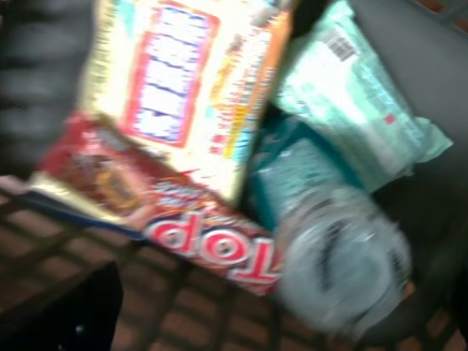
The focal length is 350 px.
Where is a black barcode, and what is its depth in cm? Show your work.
Position in the image: (340, 45)
Opposite edges: (327, 33), (350, 56)
Size in the image = √((350 - 327)² + (56 - 33)²) = 33 px
True size ≈ 2.2 cm
Distance = focal length · true size / size in the image = 350 · 2.2 / 33 = 23.3 cm
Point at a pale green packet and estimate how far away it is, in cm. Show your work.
Position in the image: (338, 91)
Opposite edges: (301, 38), (403, 175)
Size in the image = √((403 - 301)² + (175 - 38)²) = 171 px
True size ≈ 11.5 cm
Distance = focal length · true size / size in the image = 350 · 11.5 / 171 = 23.5 cm
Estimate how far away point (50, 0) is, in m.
0.232
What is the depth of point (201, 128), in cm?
21.5
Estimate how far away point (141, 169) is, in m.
0.207
